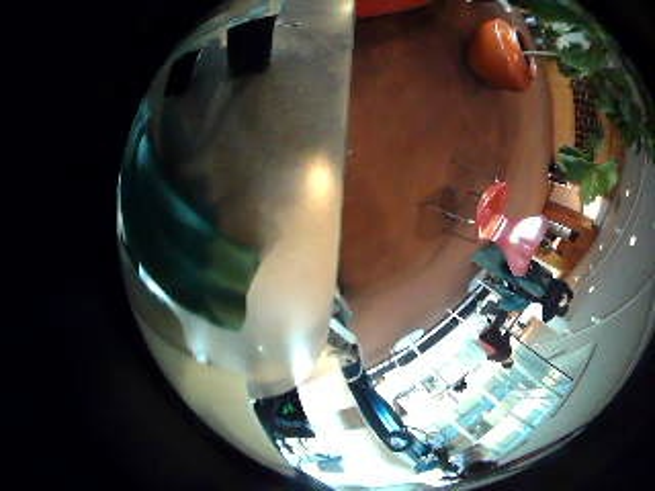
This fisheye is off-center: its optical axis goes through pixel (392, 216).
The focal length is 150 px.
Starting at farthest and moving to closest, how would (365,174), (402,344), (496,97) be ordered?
(402,344), (496,97), (365,174)

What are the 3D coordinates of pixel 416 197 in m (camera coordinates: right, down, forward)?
(0.171, -0.139, 1.118)

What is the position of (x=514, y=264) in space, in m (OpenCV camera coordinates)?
(0.821, 0.329, 0.839)

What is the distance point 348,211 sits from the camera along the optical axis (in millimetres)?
907

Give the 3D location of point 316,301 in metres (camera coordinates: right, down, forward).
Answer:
(-0.050, 0.055, 0.085)

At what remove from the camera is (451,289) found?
2.139m

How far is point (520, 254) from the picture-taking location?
0.809 m

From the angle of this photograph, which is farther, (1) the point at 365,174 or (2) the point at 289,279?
(1) the point at 365,174

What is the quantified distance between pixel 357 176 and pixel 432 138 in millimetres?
602

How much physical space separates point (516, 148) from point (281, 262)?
2594 millimetres

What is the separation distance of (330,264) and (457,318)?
3254 mm

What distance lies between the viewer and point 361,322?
138.8cm

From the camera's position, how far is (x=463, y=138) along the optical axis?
1.128m

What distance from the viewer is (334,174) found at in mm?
66

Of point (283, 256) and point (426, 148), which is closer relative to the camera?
point (283, 256)

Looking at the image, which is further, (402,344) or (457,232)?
(402,344)

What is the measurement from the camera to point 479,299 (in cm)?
270.0

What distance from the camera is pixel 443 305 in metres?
2.262

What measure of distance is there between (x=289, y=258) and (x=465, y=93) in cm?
151.5

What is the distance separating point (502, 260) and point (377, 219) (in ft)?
6.622

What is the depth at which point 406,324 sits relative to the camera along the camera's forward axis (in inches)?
74.62

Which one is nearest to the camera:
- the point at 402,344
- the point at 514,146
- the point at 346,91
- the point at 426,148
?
the point at 346,91

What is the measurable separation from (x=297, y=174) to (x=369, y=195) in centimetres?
88.8
